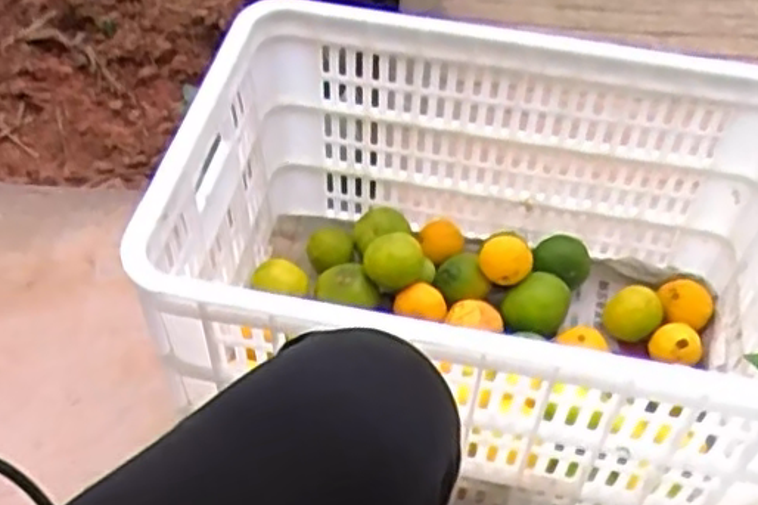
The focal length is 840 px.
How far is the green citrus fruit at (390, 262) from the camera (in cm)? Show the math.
Edges: (361, 262), (423, 262)
True size ≈ 6.6 cm
Size in pixels = 423 - 361 = 62 px
Distance = focal length × true size / size in pixels = 840 × 6.6 / 62 = 89.4 cm
